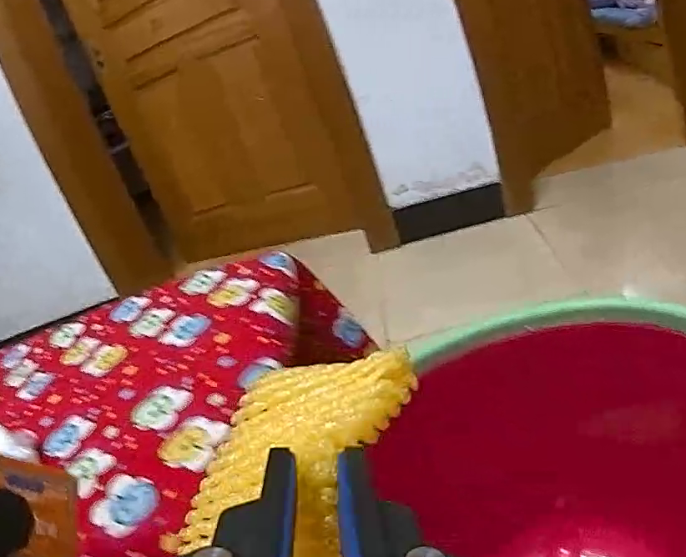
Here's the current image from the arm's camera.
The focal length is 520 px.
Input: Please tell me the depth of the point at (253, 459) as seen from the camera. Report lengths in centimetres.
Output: 13.8 cm
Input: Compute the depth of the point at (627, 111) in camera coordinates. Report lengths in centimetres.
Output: 212.0 cm
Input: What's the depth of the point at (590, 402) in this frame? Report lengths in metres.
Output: 0.288 m
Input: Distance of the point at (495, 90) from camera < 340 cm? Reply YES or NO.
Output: YES
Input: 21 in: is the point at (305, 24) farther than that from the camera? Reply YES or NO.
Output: YES
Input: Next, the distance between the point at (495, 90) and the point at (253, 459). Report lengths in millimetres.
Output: 1457 mm
